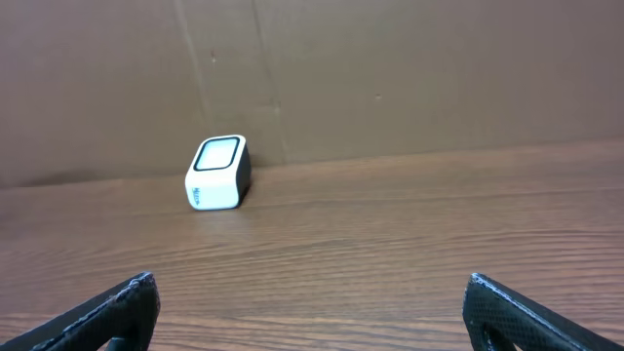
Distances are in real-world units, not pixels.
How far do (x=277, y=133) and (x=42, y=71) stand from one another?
52.0cm

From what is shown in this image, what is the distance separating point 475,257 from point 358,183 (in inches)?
9.04

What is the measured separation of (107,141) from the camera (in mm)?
716

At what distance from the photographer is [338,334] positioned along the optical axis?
0.939 ft

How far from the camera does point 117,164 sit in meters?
0.739

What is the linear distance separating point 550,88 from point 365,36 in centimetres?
32.5

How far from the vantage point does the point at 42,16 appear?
609mm

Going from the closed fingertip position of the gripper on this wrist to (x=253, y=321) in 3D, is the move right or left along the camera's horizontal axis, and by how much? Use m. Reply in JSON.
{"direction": "left", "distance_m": 0.055}

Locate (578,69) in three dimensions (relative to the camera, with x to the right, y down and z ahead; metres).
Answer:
(0.439, -0.170, 0.511)

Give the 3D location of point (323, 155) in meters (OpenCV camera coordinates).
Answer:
(0.029, -0.038, 0.644)

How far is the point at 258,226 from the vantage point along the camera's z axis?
1.530 feet

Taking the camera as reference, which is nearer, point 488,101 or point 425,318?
point 425,318

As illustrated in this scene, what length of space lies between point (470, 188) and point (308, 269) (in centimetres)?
27.8

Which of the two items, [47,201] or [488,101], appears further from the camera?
[47,201]

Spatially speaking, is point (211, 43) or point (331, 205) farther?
point (211, 43)

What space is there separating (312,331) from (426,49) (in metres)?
0.470

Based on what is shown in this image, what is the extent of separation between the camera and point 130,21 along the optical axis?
586 mm

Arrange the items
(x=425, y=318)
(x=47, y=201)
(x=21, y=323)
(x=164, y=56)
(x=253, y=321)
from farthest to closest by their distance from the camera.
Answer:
1. (x=47, y=201)
2. (x=164, y=56)
3. (x=21, y=323)
4. (x=253, y=321)
5. (x=425, y=318)

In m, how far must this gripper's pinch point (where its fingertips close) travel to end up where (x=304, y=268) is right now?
0.287

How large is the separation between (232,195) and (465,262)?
34.7 cm

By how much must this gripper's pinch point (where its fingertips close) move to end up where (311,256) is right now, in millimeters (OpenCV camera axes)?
(3, 67, 293)

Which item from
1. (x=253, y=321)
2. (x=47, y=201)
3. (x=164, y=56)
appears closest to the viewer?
(x=253, y=321)

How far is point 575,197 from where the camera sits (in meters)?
0.414

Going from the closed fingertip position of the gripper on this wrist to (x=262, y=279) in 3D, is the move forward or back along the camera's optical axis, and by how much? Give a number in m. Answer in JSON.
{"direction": "forward", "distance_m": 0.271}

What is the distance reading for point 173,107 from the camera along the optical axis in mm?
651

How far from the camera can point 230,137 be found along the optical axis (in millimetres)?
577

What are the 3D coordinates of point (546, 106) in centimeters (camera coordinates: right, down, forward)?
(41.0, -11.6, 54.2)
